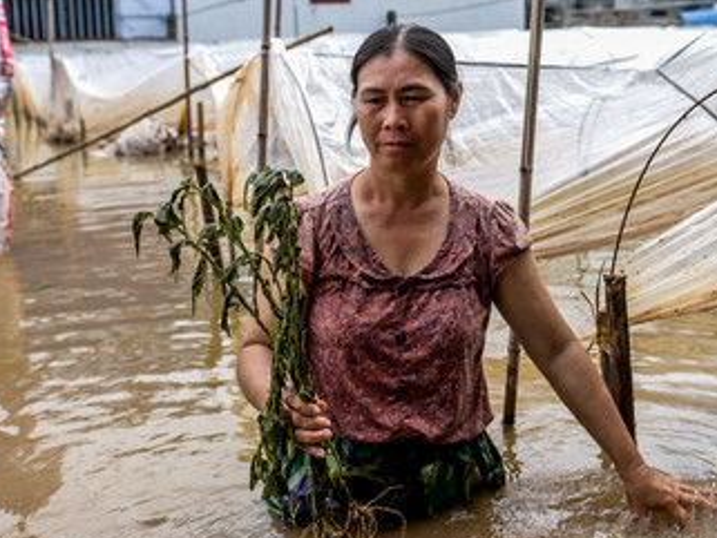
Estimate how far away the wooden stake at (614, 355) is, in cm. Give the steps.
Opposite edges: (620, 274), (631, 437)
Real size ~ 39.9 cm
Apparent size = sqrt((631 - 620)**2 + (437 - 274)**2) = 163 px
Focal length ~ 1060 px
Depth = focal length * real size / apparent size = 1060 * 39.9 / 163 = 259.5 cm
